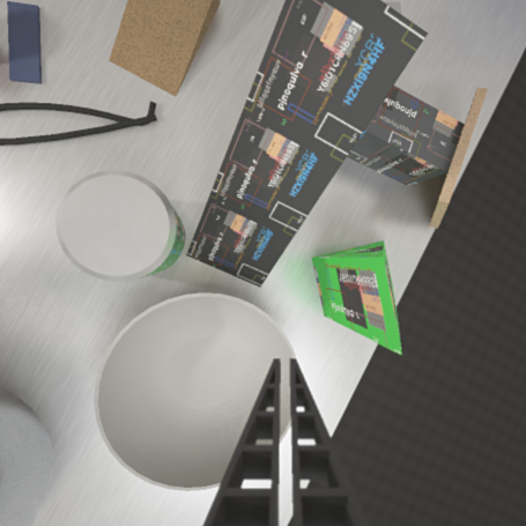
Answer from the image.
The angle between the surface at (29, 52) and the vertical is 90°.
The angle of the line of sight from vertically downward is 9°.
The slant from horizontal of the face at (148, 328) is 55°.
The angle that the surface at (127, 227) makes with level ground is 0°.
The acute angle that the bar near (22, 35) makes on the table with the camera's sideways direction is 90°.
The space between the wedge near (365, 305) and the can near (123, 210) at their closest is 13.2 centimetres.
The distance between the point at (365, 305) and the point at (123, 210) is 18.5 centimetres.
